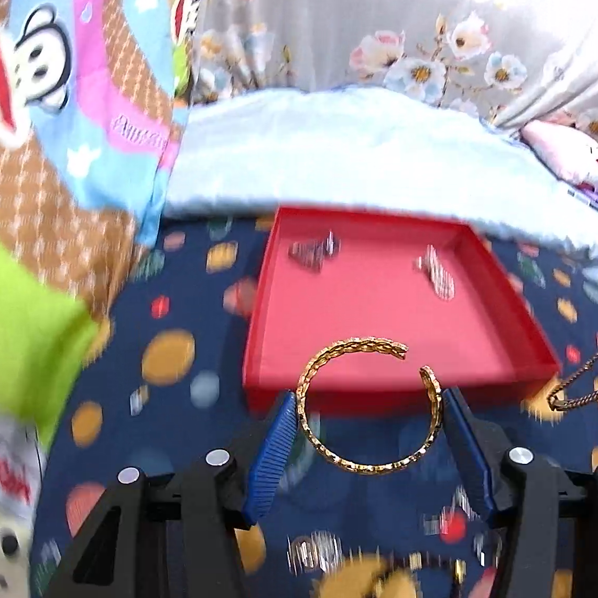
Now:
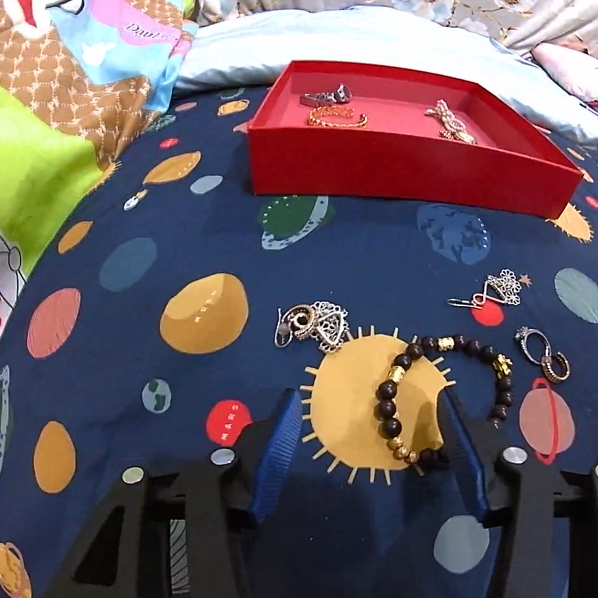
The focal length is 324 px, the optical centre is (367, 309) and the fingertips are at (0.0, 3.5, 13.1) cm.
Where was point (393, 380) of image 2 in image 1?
[376, 595]
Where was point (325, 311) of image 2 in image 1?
[323, 539]
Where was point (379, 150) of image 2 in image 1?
[366, 395]
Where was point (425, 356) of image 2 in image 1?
[399, 572]
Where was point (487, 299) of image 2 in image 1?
[454, 514]
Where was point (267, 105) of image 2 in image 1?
[259, 299]
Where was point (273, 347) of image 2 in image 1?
[286, 572]
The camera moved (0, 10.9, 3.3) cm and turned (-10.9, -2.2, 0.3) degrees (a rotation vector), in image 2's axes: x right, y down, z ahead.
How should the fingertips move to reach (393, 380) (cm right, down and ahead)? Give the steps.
Match in image 1: (376, 595)
Lens distortion: too large to triangulate
Depth by eye ≈ 13.2 cm
Right of the camera = (x - centre x) * depth / focal length = (393 - 367) * 13.2 / 324 = 1.1 cm
Down from the camera = (y - centre y) * depth / focal length = (380 - 309) * 13.2 / 324 = 2.9 cm
Offset = (right, down, depth) - fingertips = (1.1, 2.9, 13.2) - (0.0, 3.5, 13.1) = (1.1, -0.6, 0.1) cm
Between the fingers? yes
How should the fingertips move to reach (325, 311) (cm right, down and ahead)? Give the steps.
Match in image 1: (323, 539)
Lens distortion: too large to triangulate
Depth by eye ≈ 15.0 cm
Right of the camera = (x - centre x) * depth / focal length = (325 - 367) * 15.0 / 324 = -1.9 cm
Down from the camera = (y - centre y) * depth / focal length = (311 - 309) * 15.0 / 324 = 0.1 cm
Offset = (right, down, depth) - fingertips = (-1.9, 0.1, 15.0) - (0.0, 3.5, 13.1) = (-1.9, -3.4, 1.9) cm
Between the fingers? no
